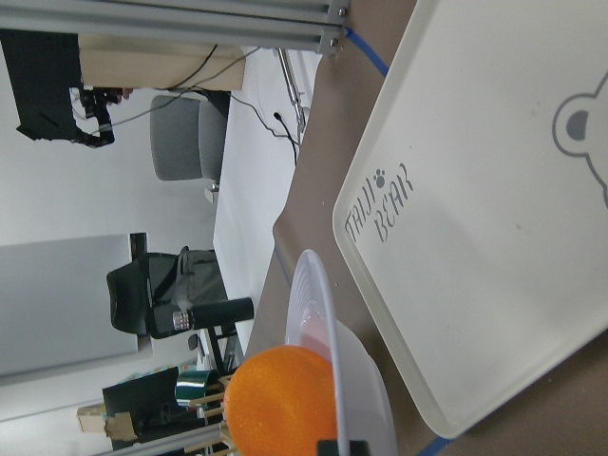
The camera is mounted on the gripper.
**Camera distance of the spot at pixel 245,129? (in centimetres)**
The distance from the camera to the spot at pixel 245,129 is 105.8 centimeters.

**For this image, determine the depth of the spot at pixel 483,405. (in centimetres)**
The spot at pixel 483,405 has a depth from the camera of 33.7 centimeters.

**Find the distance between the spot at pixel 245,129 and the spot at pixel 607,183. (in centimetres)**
The distance of the spot at pixel 245,129 from the spot at pixel 607,183 is about 90.0 centimeters.

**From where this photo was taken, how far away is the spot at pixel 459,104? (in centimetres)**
The spot at pixel 459,104 is at a depth of 33.3 centimeters.

